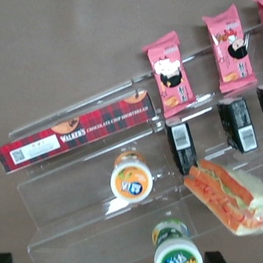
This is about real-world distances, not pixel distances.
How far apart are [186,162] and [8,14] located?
391mm

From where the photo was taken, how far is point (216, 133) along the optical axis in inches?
22.90

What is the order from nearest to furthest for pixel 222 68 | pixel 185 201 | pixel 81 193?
1. pixel 222 68
2. pixel 185 201
3. pixel 81 193

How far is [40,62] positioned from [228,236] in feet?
1.539

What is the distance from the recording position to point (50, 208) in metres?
0.594

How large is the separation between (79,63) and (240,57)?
0.874 ft

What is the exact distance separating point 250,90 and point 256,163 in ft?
0.421

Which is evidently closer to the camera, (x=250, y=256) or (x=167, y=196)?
(x=167, y=196)

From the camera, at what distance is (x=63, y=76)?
0.574 m

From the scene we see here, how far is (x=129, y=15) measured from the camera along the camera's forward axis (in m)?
0.563

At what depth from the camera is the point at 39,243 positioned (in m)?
0.456

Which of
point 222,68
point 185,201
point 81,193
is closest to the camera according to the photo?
point 222,68

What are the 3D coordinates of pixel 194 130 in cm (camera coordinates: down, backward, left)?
(-0.1, -58.1, -11.1)

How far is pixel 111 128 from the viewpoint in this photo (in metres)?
0.471

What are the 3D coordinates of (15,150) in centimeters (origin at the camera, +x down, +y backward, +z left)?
(2.7, -47.3, 16.9)

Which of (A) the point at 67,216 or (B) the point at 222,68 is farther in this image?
(A) the point at 67,216

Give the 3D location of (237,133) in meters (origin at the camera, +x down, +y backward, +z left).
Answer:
(0.003, -0.441, -0.143)

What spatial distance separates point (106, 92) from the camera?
575mm

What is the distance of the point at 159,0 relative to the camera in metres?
0.561

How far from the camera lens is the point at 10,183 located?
23.46 inches

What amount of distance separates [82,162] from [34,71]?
179 millimetres

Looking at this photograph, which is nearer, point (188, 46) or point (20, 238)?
point (188, 46)

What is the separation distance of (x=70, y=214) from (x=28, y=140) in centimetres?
18.8
